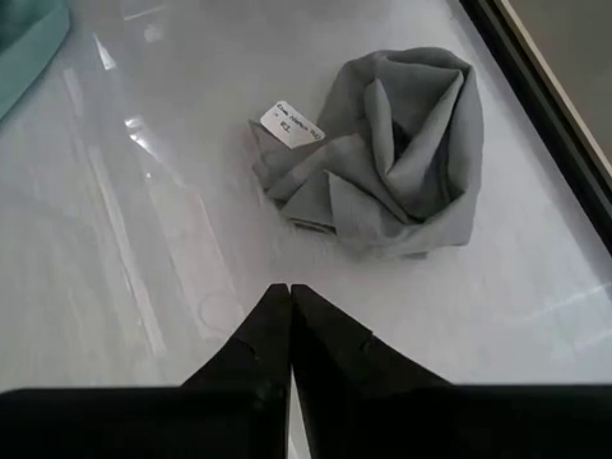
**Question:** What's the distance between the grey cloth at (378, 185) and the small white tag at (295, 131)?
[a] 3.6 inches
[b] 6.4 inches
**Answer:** [a] 3.6 inches

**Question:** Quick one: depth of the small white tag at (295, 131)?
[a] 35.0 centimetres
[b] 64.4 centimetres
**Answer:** [a] 35.0 centimetres

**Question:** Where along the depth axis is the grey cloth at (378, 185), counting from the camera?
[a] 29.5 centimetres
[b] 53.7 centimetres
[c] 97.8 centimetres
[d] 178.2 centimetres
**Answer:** [a] 29.5 centimetres

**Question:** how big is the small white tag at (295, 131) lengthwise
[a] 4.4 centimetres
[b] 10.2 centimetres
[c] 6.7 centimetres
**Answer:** [a] 4.4 centimetres

